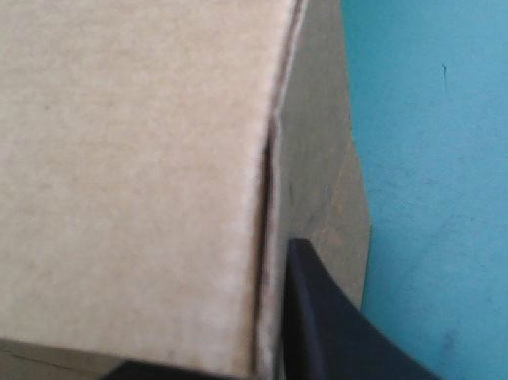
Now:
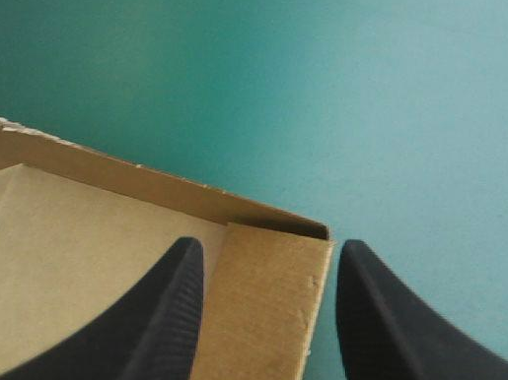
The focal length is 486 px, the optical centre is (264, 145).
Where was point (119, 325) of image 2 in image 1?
on the gripper
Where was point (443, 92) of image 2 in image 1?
out of view
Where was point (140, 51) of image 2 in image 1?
out of view
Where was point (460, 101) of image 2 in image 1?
out of view
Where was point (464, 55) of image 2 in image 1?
out of view
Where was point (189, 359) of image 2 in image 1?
on the gripper
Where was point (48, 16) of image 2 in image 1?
out of view
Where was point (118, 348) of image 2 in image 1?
on the gripper
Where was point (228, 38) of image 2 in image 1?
out of view
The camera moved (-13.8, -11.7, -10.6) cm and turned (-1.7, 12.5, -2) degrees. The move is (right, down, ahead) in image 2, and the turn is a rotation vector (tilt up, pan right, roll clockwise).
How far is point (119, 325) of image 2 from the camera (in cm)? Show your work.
Same point in image 1: it moves with the camera, so can't triangulate
Depth ≈ 7.9 cm
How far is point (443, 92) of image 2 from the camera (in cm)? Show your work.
Same point in image 1: out of view, so can't triangulate
Depth ≈ 42.5 cm
